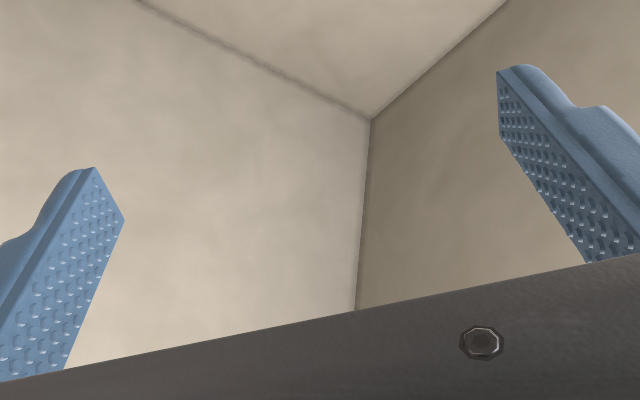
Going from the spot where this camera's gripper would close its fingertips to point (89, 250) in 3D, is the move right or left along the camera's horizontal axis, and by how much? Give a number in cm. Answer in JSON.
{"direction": "left", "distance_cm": 5.3}

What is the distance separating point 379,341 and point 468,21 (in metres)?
2.657

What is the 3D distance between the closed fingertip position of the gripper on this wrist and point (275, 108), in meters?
2.694

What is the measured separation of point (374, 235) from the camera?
2.626 metres

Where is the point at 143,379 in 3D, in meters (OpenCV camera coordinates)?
(-0.021, 0.022, 0.066)

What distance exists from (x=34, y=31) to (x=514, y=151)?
2560mm

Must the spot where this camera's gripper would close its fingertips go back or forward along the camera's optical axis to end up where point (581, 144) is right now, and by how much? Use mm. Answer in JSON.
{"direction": "back", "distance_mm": 46}

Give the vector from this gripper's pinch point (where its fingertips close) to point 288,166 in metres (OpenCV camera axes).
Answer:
(-0.150, -0.152, 2.532)

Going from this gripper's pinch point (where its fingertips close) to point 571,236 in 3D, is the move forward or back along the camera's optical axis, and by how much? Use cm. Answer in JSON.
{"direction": "back", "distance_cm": 4.0}

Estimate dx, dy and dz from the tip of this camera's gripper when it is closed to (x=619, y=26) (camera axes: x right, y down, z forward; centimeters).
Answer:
(97.4, -54.7, 160.2)

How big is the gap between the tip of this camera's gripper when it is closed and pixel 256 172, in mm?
2436

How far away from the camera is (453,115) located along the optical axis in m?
2.409

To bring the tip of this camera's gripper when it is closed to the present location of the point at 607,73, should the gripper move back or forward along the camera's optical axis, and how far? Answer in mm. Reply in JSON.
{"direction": "forward", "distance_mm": 1573}

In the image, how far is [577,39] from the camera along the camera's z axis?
190.1 centimetres

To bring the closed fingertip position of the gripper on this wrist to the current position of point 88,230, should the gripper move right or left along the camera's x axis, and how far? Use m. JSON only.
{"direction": "left", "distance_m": 0.054}

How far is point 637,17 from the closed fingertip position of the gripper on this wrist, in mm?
1929

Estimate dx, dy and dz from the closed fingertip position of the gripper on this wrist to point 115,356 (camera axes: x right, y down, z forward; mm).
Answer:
(-716, 567, 1766)

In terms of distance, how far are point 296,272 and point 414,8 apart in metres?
1.313

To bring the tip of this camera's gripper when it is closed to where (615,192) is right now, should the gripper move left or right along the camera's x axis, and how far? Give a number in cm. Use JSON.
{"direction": "right", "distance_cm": 5.7}

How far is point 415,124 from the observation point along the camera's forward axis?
8.777 feet
